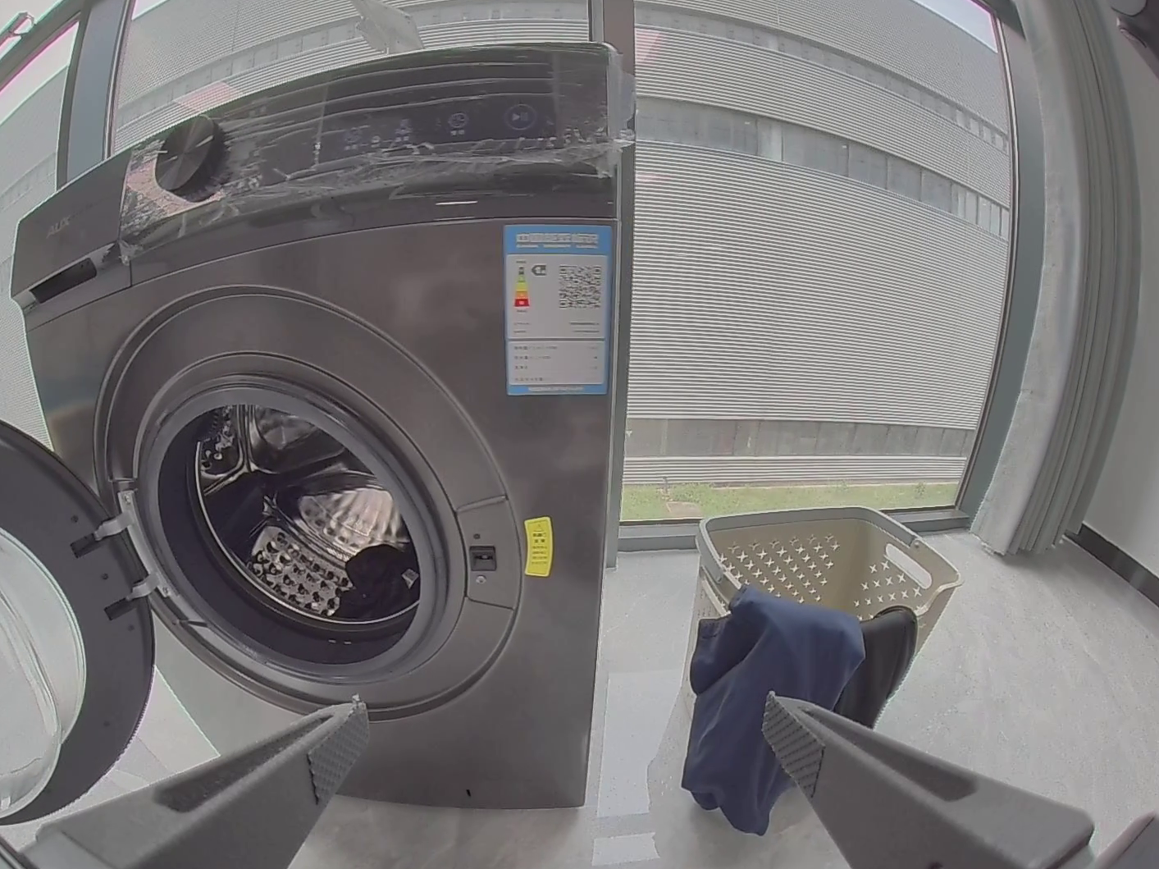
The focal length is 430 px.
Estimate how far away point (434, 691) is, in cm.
41.1
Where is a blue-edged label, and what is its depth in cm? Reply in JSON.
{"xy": [554, 268], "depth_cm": 24.4}
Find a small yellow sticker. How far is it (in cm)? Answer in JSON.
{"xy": [538, 531], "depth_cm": 32.4}
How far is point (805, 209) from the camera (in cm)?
86.8
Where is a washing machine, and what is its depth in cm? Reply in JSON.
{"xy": [320, 321], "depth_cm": 25.6}
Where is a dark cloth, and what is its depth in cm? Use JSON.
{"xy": [768, 645], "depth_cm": 41.5}
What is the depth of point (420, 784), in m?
0.494
